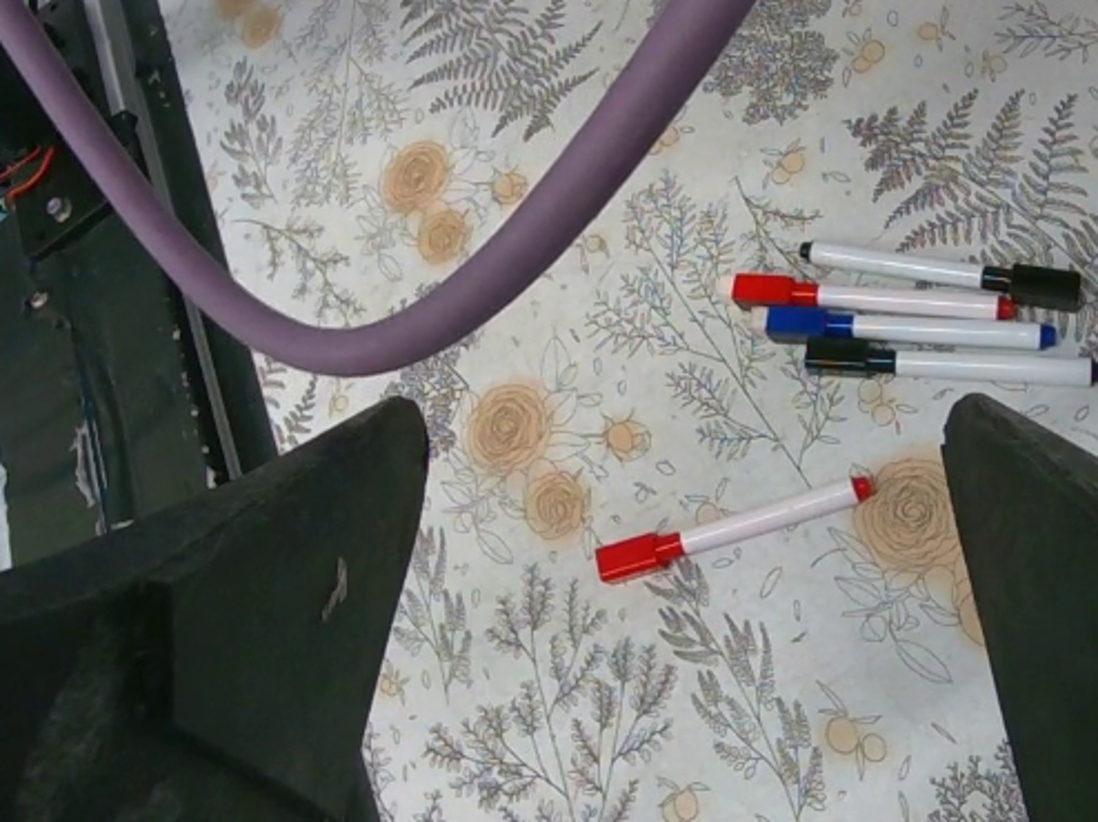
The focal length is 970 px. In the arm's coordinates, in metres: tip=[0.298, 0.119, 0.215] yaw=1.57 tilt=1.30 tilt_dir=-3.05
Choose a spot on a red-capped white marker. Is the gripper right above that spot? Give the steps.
Red-capped white marker: at (643, 554)
Spot straight below the gripper: (899, 582)
Gap right in the picture ≈ -0.091 m
Gap up in the picture ≈ 0.014 m
Picture right, in the arm's axes = (cos(yaw), sin(yaw)) = (cos(1.57), sin(1.57)) = (0.001, 1.000)
Picture up, in the arm's axes = (-sin(yaw), cos(yaw)) = (-1.000, 0.001)
Move = gap right × picture right + gap up × picture up = -0.091 × (0.001, 1.000) + 0.014 × (-1.000, 0.001) = (-0.014, -0.091) m
Target = tip + move = (0.298, 0.119) + (-0.014, -0.091) = (0.284, 0.028) m
Distance to move = √((-0.014)² + (-0.091)²) = 0.092 m
Lined up (within 0.02 m)? 0.092 ≥ 0.02, so no
